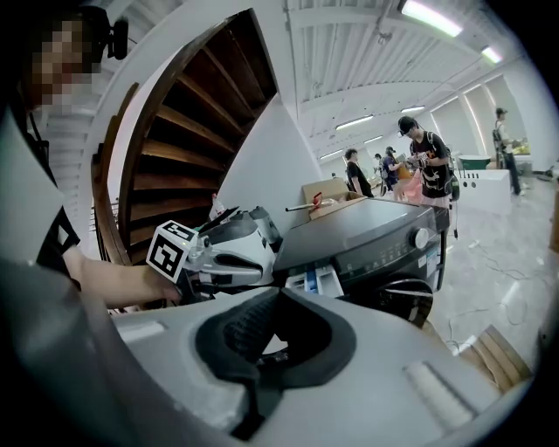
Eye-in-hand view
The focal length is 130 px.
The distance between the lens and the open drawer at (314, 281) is 38 cm.
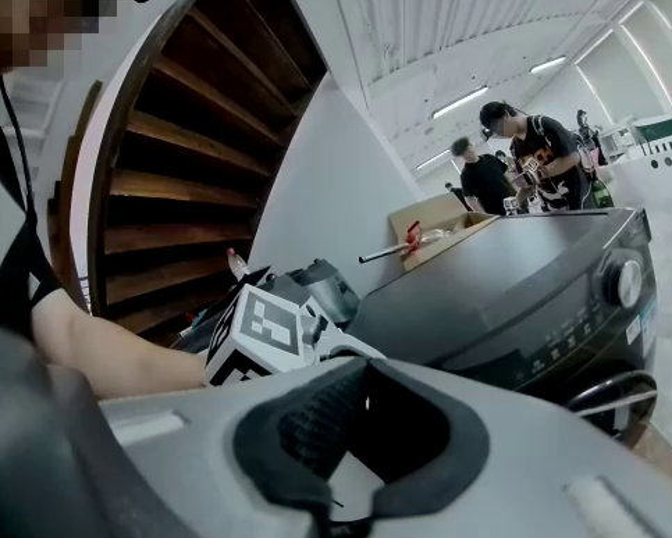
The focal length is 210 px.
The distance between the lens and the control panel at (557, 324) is 17 cm.
